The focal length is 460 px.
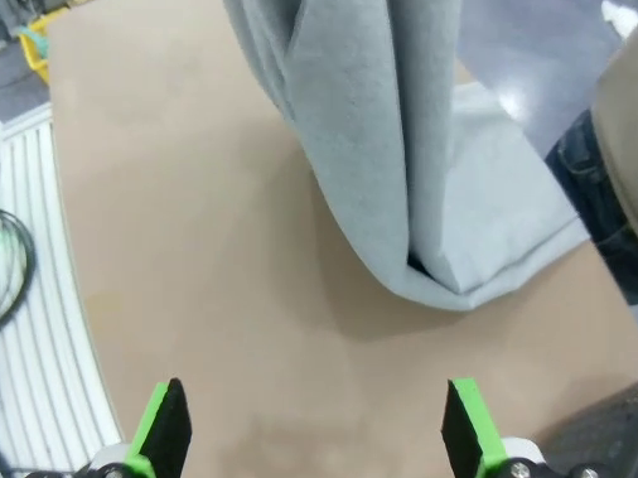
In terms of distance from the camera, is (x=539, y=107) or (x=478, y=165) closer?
(x=478, y=165)

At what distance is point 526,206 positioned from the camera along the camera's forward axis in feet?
1.743

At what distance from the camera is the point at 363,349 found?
449 mm

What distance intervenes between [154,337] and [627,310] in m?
0.559

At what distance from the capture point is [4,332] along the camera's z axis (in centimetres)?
56.6

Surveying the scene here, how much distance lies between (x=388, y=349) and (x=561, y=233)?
27.0 cm

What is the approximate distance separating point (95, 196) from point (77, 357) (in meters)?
0.227

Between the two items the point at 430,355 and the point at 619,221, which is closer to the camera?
the point at 430,355

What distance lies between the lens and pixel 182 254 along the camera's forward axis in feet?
1.592

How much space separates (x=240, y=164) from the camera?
1.765ft

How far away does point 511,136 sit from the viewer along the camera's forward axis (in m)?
0.580

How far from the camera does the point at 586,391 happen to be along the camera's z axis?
43.5 centimetres

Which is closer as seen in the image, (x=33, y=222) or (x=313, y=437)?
(x=313, y=437)

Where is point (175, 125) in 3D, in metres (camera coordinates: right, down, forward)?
(-0.184, -0.148, 0.561)

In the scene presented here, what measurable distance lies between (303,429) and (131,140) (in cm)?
40.8

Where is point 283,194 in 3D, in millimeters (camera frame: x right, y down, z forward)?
(-41, -51, 522)

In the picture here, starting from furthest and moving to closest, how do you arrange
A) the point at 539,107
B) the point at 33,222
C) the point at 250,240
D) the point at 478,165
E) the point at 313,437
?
1. the point at 539,107
2. the point at 33,222
3. the point at 478,165
4. the point at 250,240
5. the point at 313,437

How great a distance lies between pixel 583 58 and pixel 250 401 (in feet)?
7.836

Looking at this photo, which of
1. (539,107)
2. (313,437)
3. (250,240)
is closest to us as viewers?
(313,437)

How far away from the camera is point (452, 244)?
503 mm

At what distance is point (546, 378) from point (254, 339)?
1.045 ft

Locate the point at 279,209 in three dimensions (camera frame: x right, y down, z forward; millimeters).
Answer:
(-45, -33, 513)

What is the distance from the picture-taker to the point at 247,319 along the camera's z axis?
1.500ft
